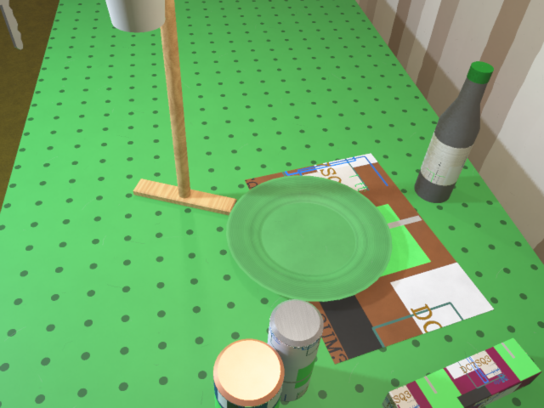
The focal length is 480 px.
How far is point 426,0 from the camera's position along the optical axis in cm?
134.1

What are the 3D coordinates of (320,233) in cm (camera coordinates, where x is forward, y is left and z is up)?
(72.7, -7.3, -4.4)

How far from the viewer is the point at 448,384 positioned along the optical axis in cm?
54.0

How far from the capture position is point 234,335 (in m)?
0.606

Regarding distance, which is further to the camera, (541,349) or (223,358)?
(541,349)

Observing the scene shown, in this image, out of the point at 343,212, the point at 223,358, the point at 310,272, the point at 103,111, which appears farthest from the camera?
the point at 103,111

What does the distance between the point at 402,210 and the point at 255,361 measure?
0.418 metres

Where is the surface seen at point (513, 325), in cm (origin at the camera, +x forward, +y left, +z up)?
(64.0, -32.0, -16.0)

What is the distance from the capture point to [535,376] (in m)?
0.559

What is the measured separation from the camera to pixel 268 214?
74.7 centimetres

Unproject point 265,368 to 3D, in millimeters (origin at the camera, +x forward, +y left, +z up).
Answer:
(449, 6, -153)

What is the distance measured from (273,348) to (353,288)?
0.210 metres

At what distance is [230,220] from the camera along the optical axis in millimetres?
719

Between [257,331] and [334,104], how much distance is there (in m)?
0.538

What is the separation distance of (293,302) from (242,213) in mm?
268

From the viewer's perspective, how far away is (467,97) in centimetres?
67.1

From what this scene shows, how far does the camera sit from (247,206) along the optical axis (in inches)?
29.35

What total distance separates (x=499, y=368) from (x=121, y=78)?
33.55 inches

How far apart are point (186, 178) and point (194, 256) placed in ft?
0.391

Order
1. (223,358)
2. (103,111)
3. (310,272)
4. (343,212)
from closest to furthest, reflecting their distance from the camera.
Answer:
(223,358) < (310,272) < (343,212) < (103,111)

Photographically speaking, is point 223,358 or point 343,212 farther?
point 343,212

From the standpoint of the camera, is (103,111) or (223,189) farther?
(103,111)

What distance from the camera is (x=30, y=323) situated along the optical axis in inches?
23.65
